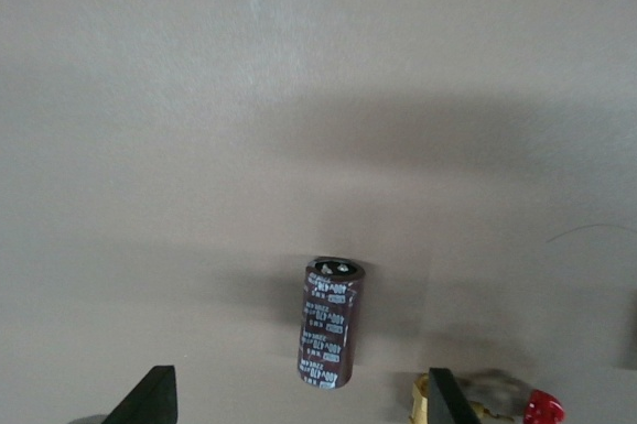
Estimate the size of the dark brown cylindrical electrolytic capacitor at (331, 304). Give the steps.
Real span ≈ 6.6 cm
Edges: (321, 386), (337, 259)
Apparent span = √((337 - 321)² + (386 - 259)²) = 128 px
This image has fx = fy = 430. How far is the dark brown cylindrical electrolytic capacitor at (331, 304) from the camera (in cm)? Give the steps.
Depth = focal length × real span / apparent span = 430 × 6.6 / 128 = 22.2 cm
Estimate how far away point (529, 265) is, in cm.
22.0
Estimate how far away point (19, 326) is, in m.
0.256
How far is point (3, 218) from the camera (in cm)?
23.7
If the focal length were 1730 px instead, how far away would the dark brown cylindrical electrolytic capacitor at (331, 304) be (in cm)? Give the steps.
Depth = focal length × real span / apparent span = 1730 × 6.6 / 128 = 89.2 cm
